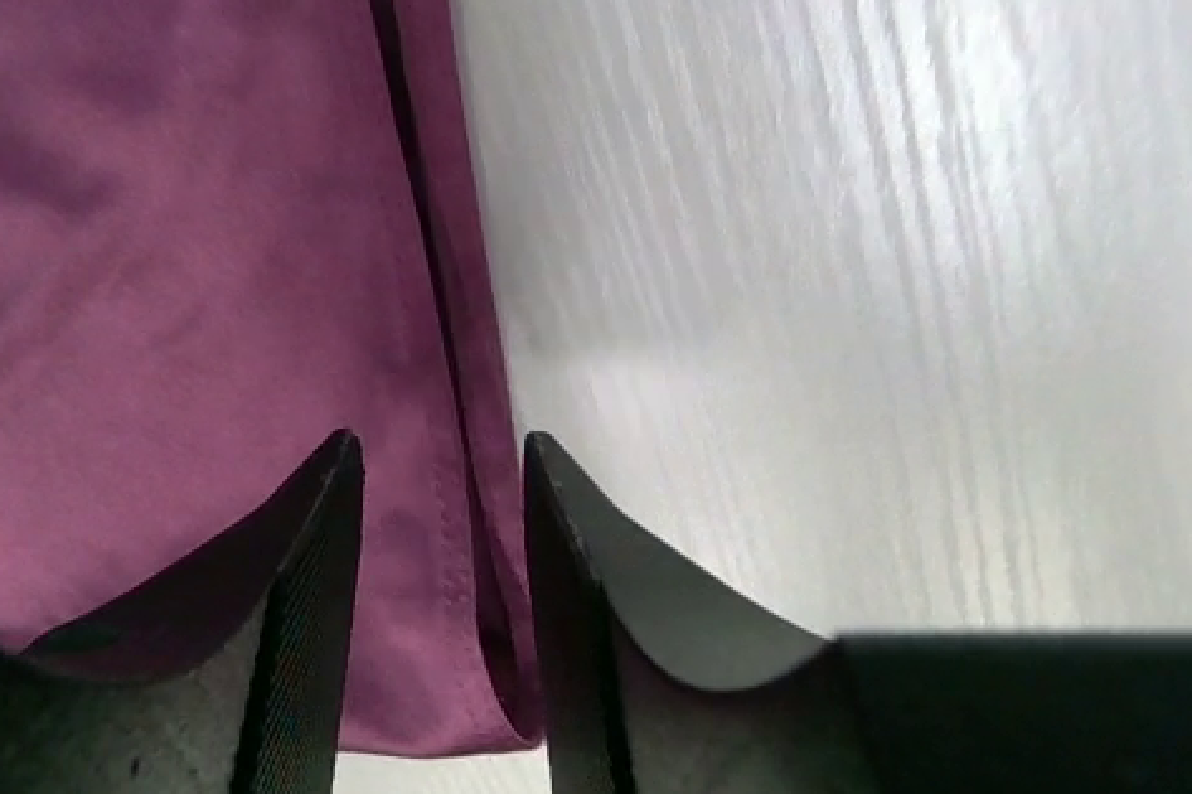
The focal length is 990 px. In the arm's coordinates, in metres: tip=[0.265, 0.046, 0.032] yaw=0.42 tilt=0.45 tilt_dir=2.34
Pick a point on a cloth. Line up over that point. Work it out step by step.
Cloth: pixel (39, 238)
Spot straight below the gripper: (463, 370)
Gap right in the picture ≈ -0.077 m
Gap up in the picture ≈ 0.018 m
Picture right, in the arm's axes = (cos(yaw), sin(yaw)) = (cos(0.42), sin(0.42)) = (0.913, 0.408)
Picture up, in the arm's axes = (-sin(yaw), cos(yaw)) = (-0.408, 0.913)
Move = gap right × picture right + gap up × picture up = -0.077 × (0.913, 0.408) + 0.018 × (-0.408, 0.913) = (-0.078, -0.015) m
New position = tip + move = (0.265, 0.046) + (-0.078, -0.015) = (0.187, 0.031) m
Length of the move = √((-0.078)² + (-0.015)²) = 0.079 m
Lined up before the move (within 0.02 m)? 0.079 ≥ 0.02, so no
